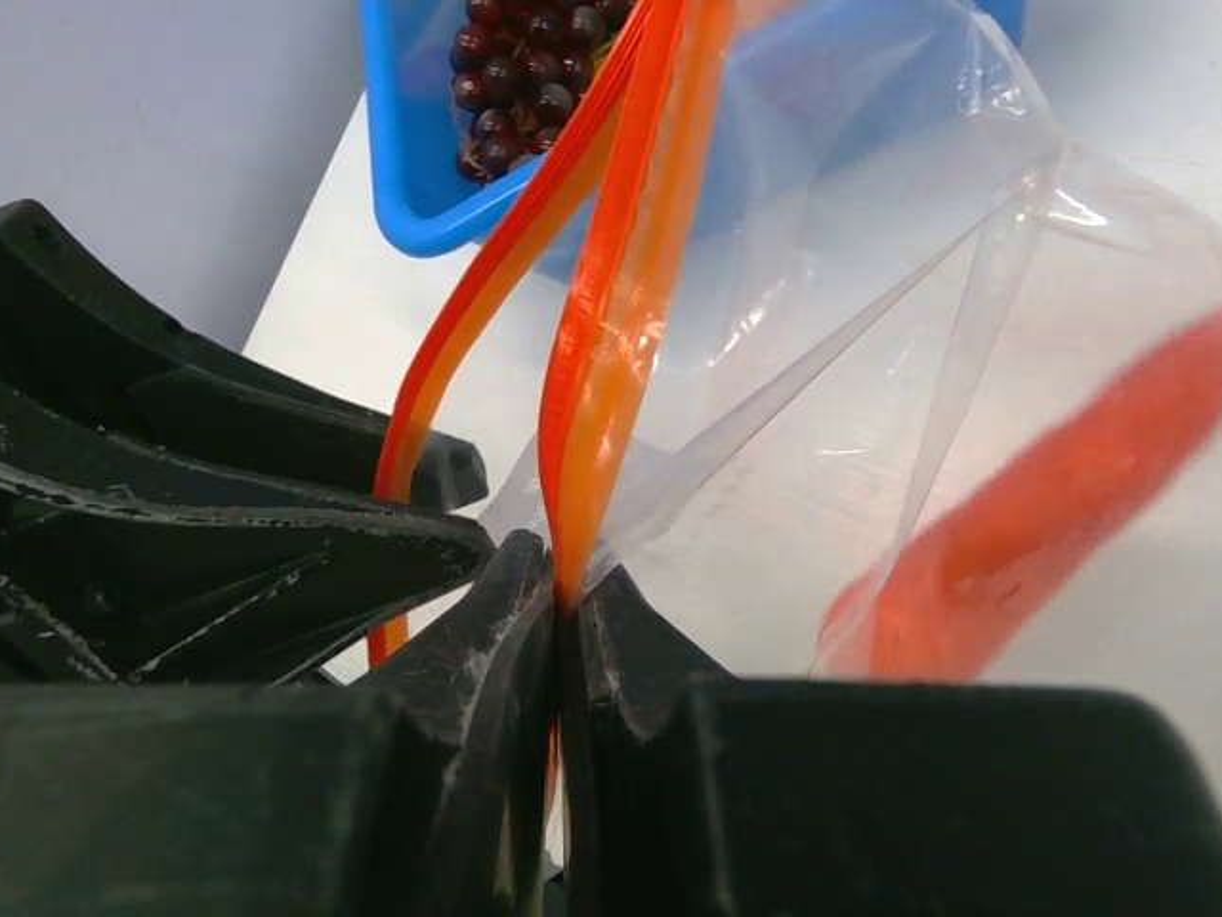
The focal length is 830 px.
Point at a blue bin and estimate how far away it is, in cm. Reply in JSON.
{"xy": [407, 144], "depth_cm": 40.2}
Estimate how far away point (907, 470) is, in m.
0.341
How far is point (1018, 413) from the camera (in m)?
0.327
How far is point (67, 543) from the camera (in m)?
0.152
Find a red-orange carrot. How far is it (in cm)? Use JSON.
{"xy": [980, 572], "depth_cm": 31.7}
